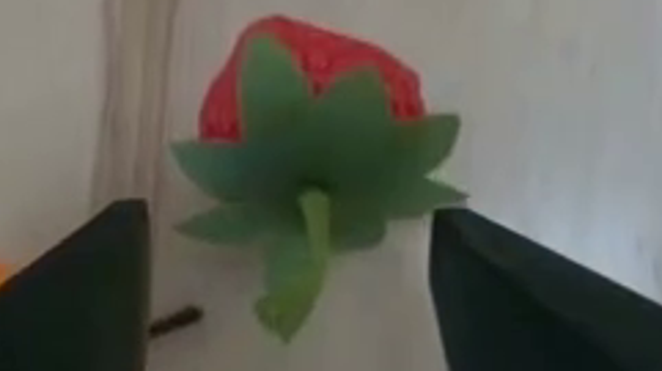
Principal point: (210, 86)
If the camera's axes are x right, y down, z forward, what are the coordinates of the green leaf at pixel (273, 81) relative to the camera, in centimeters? [0.8, 0.0, 10.8]
